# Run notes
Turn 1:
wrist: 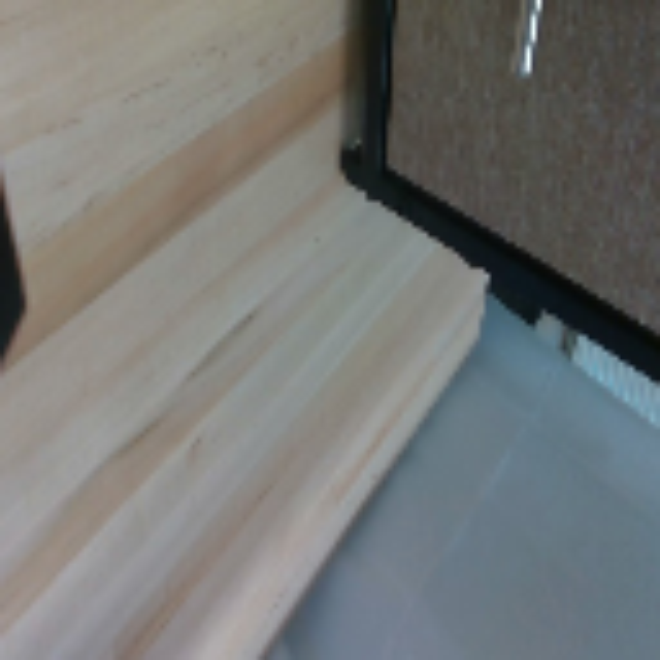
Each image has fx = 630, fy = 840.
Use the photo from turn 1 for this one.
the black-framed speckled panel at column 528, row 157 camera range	35.2 centimetres
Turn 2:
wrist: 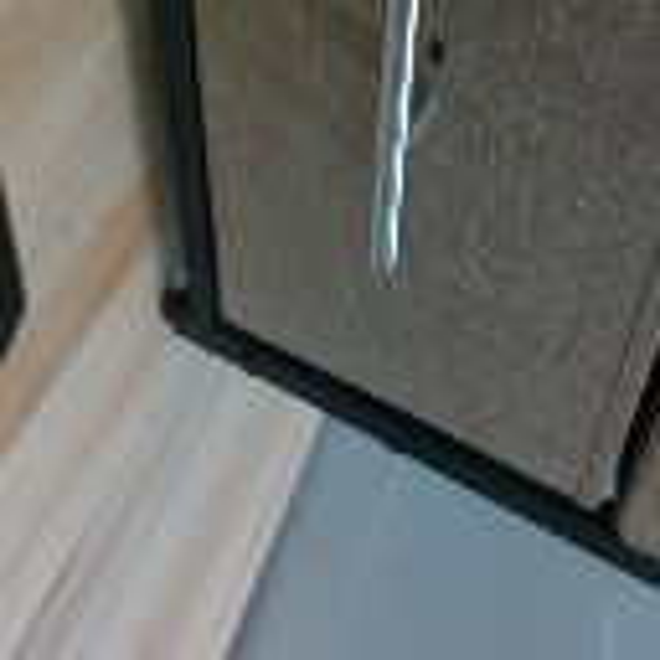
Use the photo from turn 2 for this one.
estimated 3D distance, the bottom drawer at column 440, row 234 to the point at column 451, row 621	45.4 centimetres
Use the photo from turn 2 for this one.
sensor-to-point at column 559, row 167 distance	21.4 centimetres
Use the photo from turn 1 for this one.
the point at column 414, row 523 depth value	69.3 centimetres
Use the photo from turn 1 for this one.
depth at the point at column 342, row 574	65.4 centimetres
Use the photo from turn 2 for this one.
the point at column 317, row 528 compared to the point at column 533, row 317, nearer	The point at column 533, row 317
